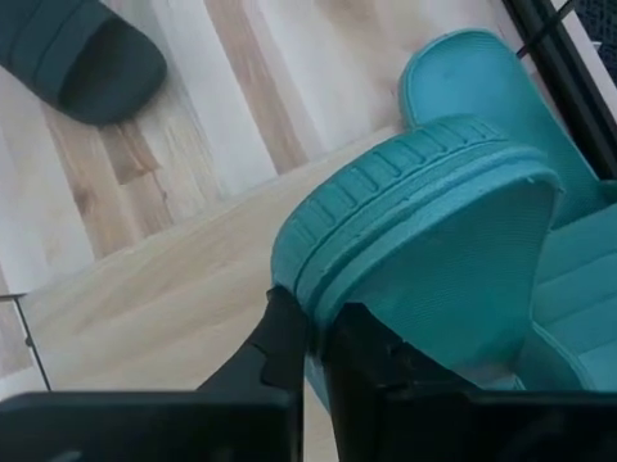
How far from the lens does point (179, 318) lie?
300 mm

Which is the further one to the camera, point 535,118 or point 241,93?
point 241,93

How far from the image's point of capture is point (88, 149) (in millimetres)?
355

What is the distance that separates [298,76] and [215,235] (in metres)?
0.156

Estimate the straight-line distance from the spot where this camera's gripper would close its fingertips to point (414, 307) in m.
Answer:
0.044

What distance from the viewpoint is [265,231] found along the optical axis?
30.3 cm

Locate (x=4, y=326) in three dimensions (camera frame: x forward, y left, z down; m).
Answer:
(0.345, 0.270, 0.085)

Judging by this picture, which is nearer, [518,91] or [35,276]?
[518,91]

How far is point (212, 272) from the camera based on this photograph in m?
0.302

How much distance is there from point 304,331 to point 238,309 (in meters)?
0.228

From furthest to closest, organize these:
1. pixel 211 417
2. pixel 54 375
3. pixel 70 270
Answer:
pixel 70 270 → pixel 54 375 → pixel 211 417

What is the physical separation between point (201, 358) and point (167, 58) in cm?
25.8

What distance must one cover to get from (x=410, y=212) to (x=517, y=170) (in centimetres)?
2.9

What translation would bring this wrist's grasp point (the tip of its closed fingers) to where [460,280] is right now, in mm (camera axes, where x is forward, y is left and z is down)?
(31, -49, -3)

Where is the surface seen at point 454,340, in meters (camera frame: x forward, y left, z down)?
(0.154, -0.052, 0.039)

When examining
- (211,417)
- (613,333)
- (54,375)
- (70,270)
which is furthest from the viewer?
(70,270)

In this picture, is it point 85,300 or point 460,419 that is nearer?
point 460,419

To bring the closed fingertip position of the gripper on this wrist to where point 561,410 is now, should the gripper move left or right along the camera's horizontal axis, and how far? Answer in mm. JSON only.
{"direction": "right", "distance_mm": 21}

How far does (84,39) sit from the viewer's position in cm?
31.4

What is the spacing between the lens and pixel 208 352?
0.297 m

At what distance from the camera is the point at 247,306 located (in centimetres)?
29.9

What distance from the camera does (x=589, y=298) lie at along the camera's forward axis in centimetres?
24.3

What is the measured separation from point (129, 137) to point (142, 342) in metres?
0.177

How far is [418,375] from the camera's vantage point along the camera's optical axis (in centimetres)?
6.4

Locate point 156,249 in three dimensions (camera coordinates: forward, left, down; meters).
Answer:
(0.304, 0.115, 0.014)

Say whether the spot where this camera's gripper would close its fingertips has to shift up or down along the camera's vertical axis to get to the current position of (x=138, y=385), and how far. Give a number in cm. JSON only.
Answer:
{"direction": "down", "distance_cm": 9.5}

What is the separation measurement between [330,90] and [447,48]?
10.4 centimetres
